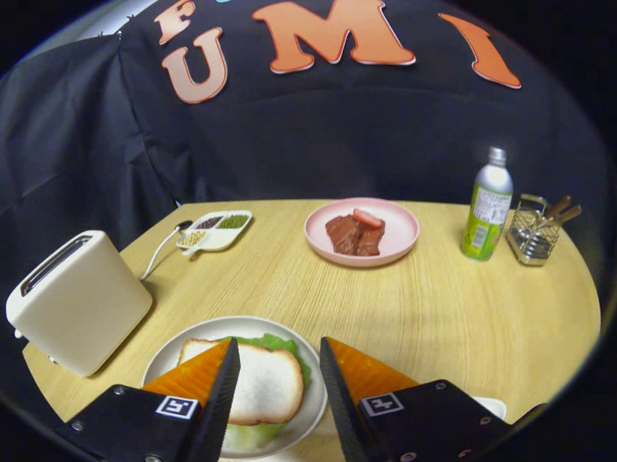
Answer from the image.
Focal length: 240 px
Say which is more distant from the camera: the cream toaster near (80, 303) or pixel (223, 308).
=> pixel (223, 308)
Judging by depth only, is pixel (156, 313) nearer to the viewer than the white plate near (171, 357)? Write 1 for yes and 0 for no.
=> 0
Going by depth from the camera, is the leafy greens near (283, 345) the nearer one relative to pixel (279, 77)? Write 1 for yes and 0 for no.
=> 1
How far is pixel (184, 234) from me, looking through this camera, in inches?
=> 19.2 inches
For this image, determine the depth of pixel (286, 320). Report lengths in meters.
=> 0.276 meters
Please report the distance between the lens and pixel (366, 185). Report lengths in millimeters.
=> 615 millimeters
